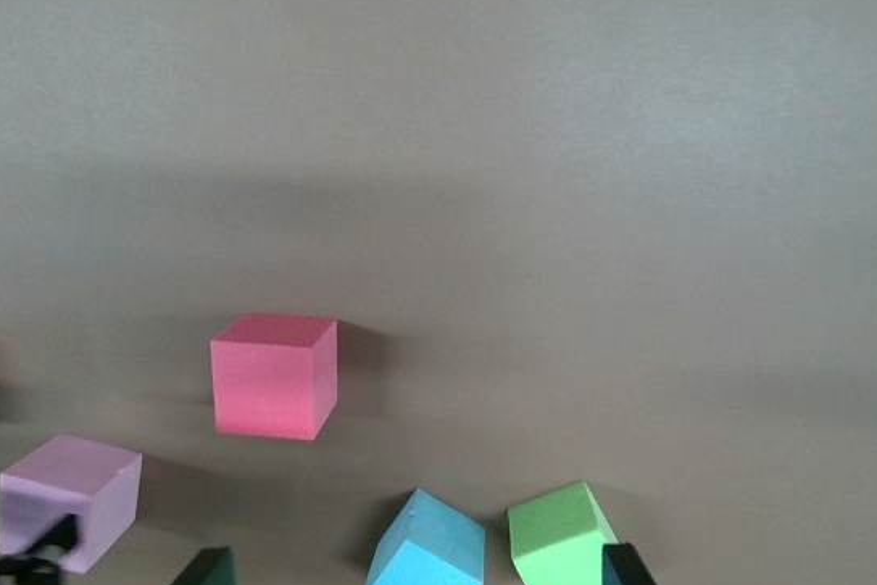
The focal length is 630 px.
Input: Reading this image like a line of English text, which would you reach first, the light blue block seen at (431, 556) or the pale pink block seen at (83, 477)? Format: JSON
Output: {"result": "the pale pink block"}
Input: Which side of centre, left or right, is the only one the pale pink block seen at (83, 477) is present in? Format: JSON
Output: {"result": "left"}
